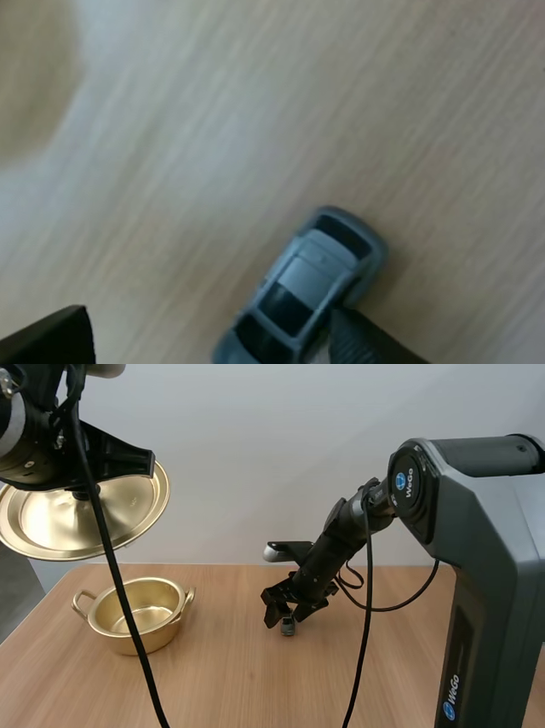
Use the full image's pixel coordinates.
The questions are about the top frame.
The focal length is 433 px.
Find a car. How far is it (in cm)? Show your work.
Position in the image: (301, 308)
Edge pixels: (261, 283), (327, 333)
Span in the image = √((327 - 261)² + (333 - 283)²) = 83 px
True span ≈ 2.3 cm
Depth = focal length · true span / span in the image = 433 · 2.3 / 83 = 12.0 cm
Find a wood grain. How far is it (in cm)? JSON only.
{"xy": [402, 69], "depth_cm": 12.8}
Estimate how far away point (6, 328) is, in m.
0.175
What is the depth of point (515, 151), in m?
0.118
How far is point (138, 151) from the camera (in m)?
0.156
